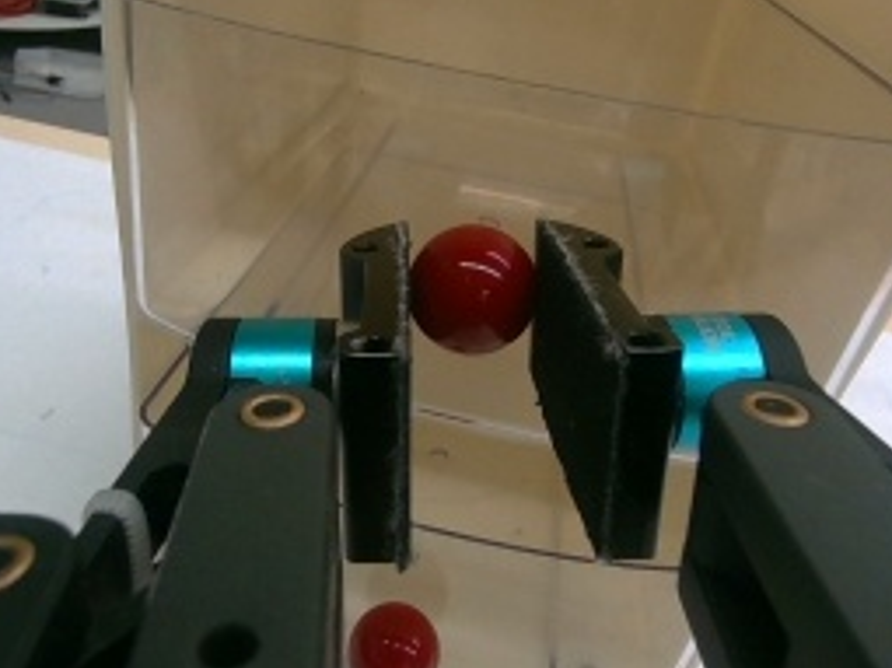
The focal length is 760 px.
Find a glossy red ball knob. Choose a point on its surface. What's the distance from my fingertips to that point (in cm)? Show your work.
Where the fingertips would meet: at (454, 305), depth ≈ 11.2 cm
Glossy red ball knob: at (473, 267), depth ≈ 9.6 cm
Forward = object depth - fingertip depth = 9.6 - 11.2 = -1.6 cm
Right of the fingertips ≈ 0.1 cm
Down from the fingertips ≈ -0.6 cm
Distance = sqrt(forward^2 + right^2 + down^2) = sqrt((-1.6)^2 + 0.1^2 + (-0.6)^2) = 1.7 cm
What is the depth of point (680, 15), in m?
0.237
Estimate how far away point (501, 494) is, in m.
0.234
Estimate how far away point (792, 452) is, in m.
0.062
